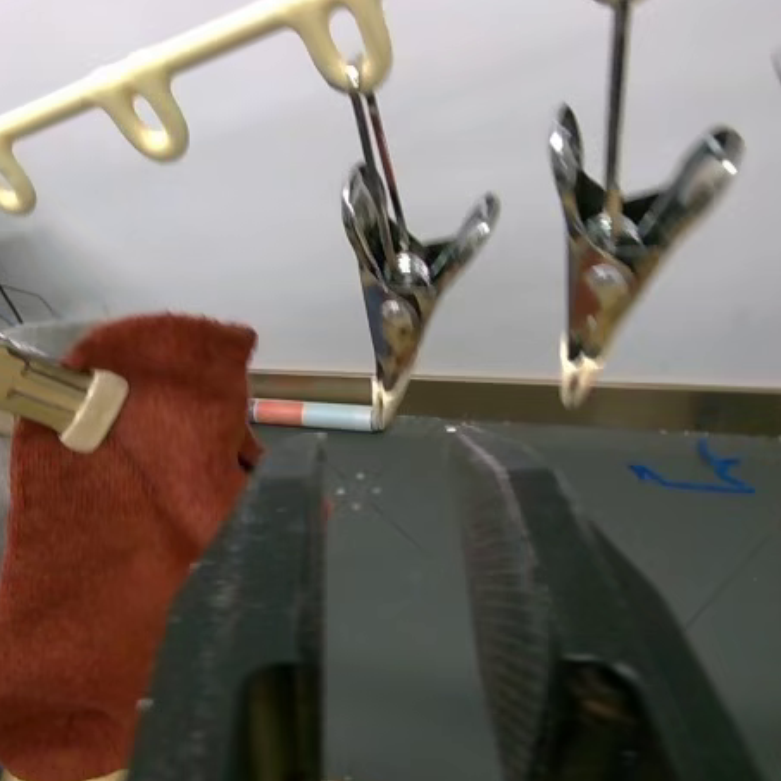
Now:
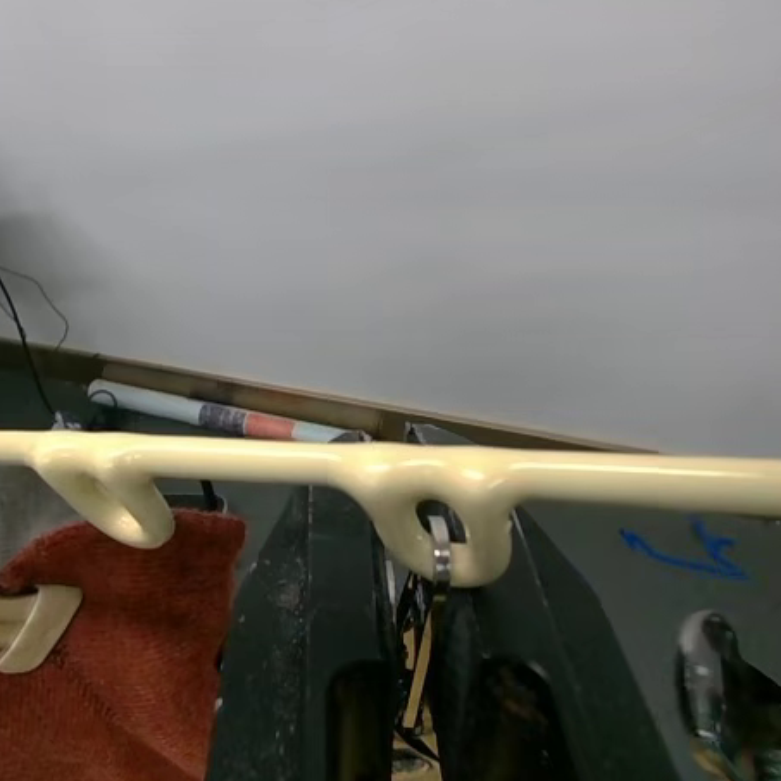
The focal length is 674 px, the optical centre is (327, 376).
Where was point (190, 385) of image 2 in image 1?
hidden
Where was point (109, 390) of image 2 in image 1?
hidden
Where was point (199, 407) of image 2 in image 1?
hidden
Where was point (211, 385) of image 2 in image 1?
hidden
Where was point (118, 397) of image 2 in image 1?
hidden
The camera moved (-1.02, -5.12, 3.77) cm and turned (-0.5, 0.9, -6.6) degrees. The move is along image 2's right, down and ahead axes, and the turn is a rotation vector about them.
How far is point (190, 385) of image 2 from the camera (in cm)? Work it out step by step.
Same point in image 1: hidden, so can't triangulate
Depth ≈ 125.8 cm
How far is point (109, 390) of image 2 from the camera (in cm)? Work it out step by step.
Same point in image 1: hidden, so can't triangulate
Depth ≈ 125.7 cm
